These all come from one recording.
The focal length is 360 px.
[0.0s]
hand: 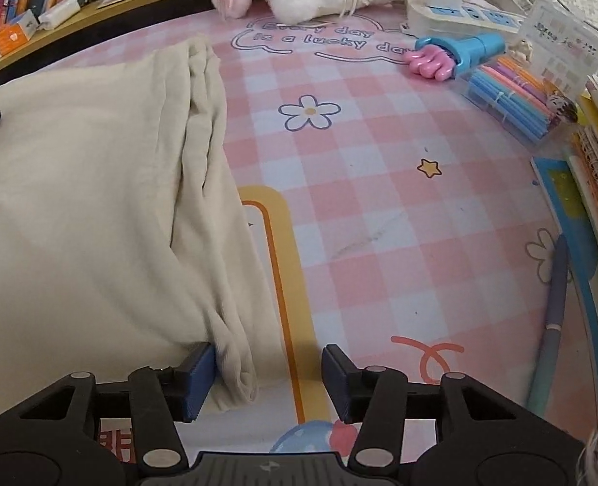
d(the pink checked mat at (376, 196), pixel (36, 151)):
24 cm
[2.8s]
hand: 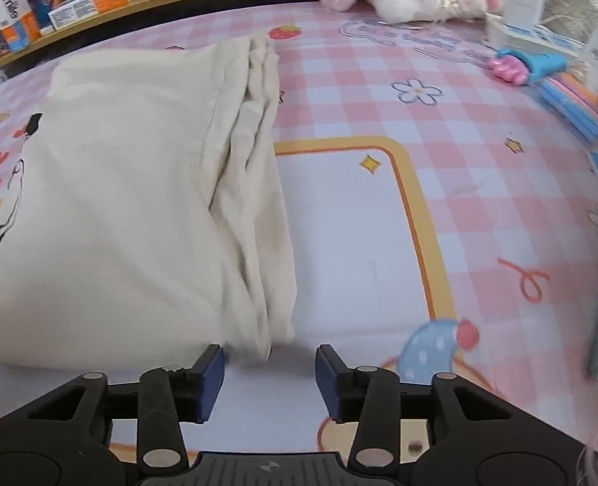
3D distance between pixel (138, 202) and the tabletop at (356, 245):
13 cm
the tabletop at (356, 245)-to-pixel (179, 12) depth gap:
25 cm
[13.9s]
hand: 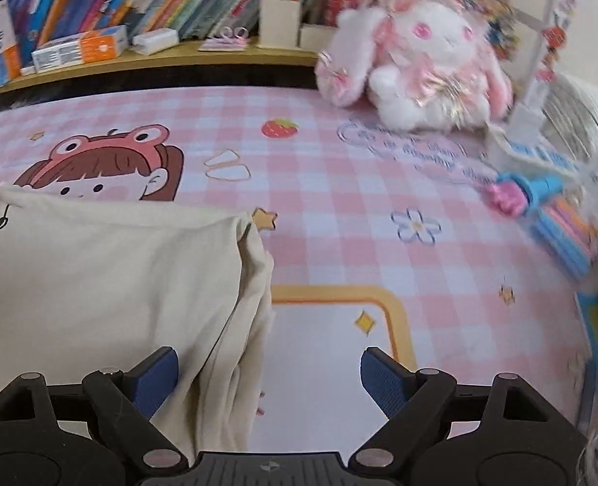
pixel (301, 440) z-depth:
17 cm
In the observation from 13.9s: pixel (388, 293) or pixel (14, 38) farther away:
pixel (14, 38)
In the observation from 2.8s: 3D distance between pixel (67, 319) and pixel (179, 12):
50 cm
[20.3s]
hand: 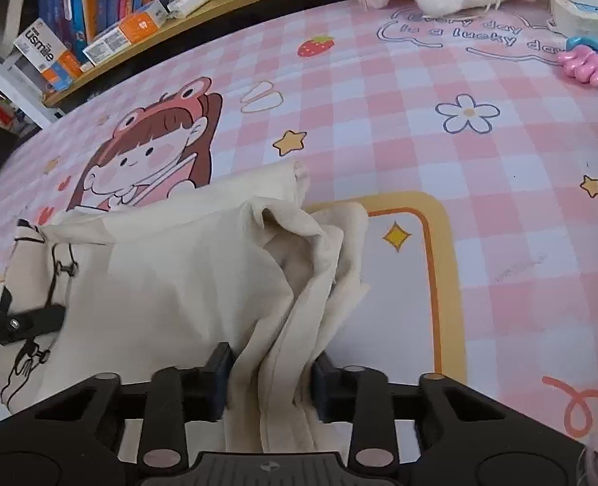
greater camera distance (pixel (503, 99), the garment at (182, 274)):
pixel (503, 99)
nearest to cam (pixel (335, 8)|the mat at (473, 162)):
the mat at (473, 162)
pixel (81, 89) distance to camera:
55 cm
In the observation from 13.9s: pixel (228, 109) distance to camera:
39 cm
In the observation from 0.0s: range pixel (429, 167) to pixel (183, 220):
15 cm
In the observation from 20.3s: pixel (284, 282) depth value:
13 cm
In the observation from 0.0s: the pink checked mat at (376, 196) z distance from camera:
21 cm
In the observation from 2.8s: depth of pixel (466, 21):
37 cm
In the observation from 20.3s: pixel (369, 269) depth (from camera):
18 cm
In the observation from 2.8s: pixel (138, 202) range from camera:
21 cm
